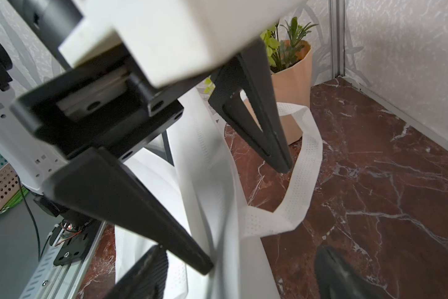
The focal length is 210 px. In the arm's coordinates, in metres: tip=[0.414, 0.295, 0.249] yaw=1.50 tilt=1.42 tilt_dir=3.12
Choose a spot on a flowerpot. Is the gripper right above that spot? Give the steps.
Flowerpot: pixel (291, 81)
Going straight down, the gripper lands at: (242, 253)
Offset right in the picture ≈ 0.072 m
Offset up in the picture ≈ 0.328 m
Picture right, in the arm's axes = (cos(yaw), sin(yaw)) = (cos(1.50), sin(1.50)) = (0.071, 0.997)
Picture up, in the arm's axes = (-sin(yaw), cos(yaw)) = (-0.997, 0.071)
Move = offset right × picture right + offset up × picture up = 0.072 × (0.071, 0.997) + 0.328 × (-0.997, 0.071) = (-0.322, 0.095) m
Target = tip + move = (0.414, 0.295) + (-0.322, 0.095) = (0.092, 0.390) m
Distance to move = √((-0.322)² + 0.095²) = 0.336 m
Lined up (within 0.02 m)? 0.336 ≥ 0.02, so no
